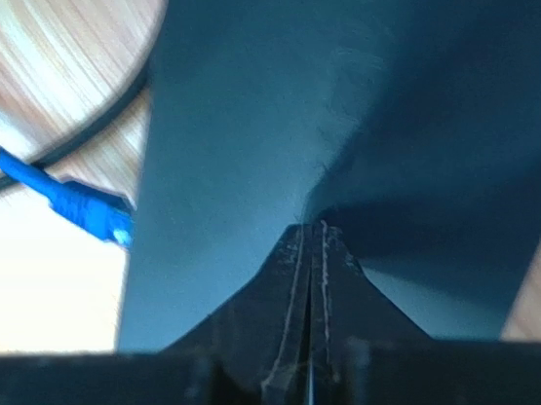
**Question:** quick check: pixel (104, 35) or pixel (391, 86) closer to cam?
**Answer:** pixel (391, 86)

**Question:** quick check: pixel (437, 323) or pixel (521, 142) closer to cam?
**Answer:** pixel (521, 142)

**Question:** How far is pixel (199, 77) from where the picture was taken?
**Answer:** 0.146 m

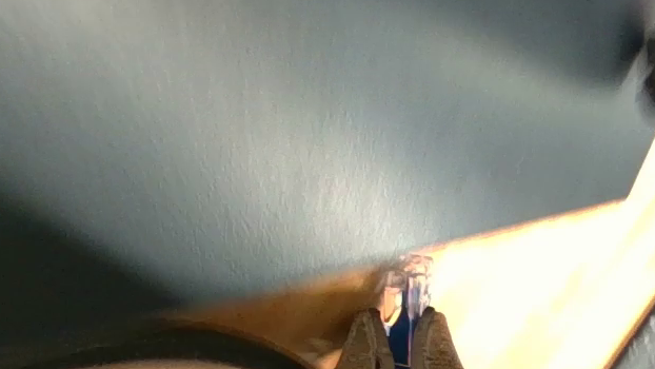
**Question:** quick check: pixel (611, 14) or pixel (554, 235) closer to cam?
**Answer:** pixel (611, 14)

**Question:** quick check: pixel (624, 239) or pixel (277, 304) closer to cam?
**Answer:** pixel (277, 304)

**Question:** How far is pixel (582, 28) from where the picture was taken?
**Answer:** 0.101 m

